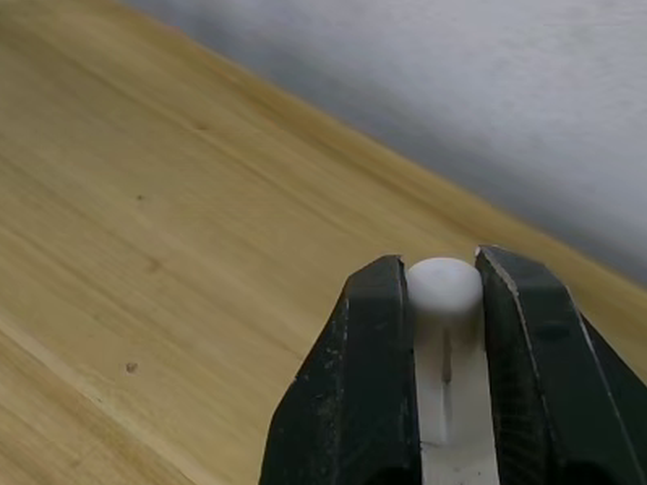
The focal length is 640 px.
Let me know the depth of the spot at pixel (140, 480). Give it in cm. 15.1 cm.
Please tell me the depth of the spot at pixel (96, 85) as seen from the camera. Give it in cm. 21.6 cm.
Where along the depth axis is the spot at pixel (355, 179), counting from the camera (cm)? 21.0 cm.
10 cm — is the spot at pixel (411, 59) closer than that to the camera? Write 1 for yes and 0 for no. 0
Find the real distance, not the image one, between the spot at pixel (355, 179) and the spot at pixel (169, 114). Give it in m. 0.065 m.
